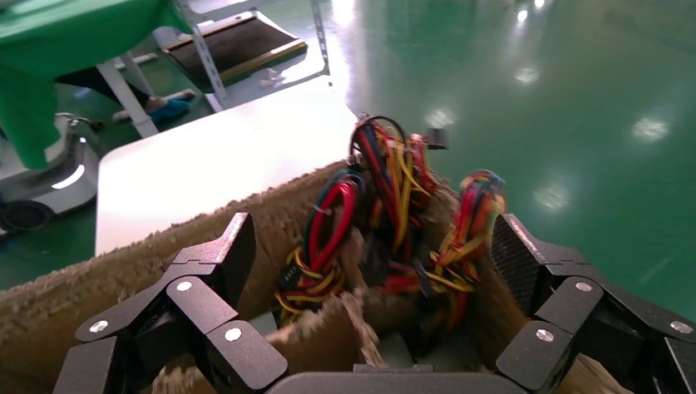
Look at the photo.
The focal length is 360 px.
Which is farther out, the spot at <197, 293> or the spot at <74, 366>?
spot at <197, 293>
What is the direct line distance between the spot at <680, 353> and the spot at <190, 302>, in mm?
114
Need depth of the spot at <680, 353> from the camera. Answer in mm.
78
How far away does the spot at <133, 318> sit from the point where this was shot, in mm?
87
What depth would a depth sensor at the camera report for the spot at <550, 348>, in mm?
75
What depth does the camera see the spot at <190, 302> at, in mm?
91
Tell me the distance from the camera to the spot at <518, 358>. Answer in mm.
73
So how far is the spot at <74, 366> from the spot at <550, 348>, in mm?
98
